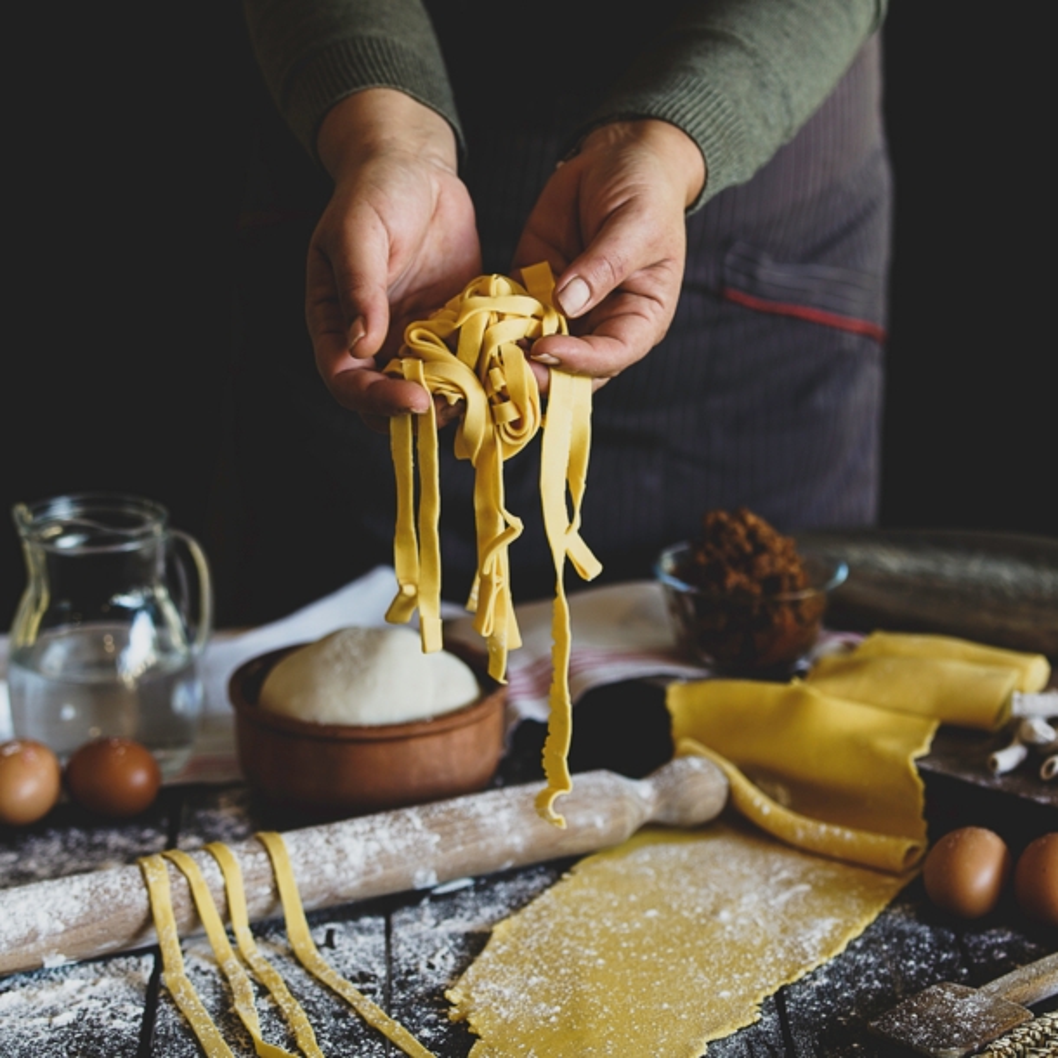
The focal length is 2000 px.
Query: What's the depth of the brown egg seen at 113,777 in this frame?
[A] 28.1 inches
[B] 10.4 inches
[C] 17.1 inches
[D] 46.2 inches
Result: D
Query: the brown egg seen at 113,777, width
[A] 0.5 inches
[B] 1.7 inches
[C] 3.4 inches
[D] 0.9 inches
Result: B
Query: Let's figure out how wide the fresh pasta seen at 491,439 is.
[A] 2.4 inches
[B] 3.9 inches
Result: B
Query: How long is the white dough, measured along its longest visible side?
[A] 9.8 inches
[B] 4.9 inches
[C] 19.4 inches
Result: B
